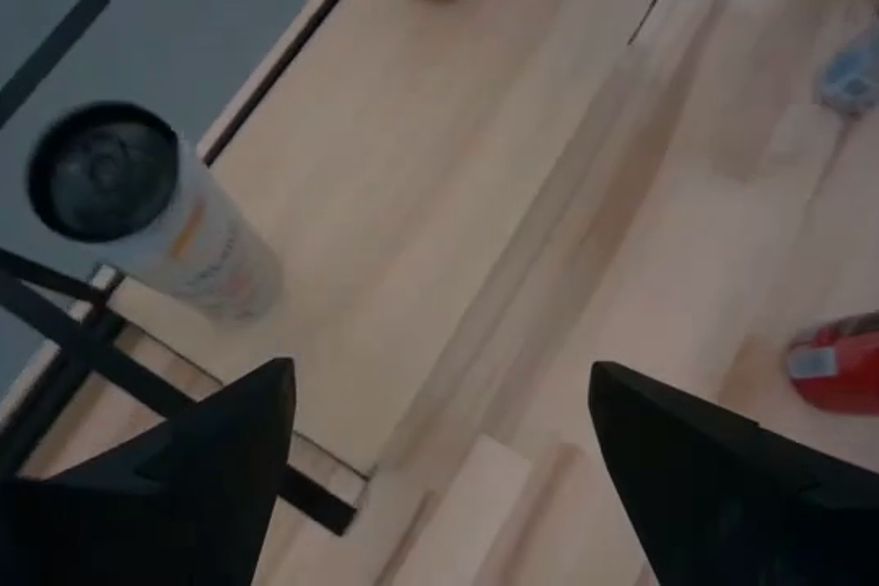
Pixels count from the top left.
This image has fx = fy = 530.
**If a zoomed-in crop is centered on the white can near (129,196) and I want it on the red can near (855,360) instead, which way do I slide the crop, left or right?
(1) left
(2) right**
(2) right

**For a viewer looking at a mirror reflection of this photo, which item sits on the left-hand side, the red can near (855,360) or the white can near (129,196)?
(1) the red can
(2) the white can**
(1) the red can

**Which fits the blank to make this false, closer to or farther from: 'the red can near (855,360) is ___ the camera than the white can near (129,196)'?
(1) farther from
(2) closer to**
(2) closer to

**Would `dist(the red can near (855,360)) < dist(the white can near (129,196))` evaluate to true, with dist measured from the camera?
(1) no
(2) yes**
(1) no

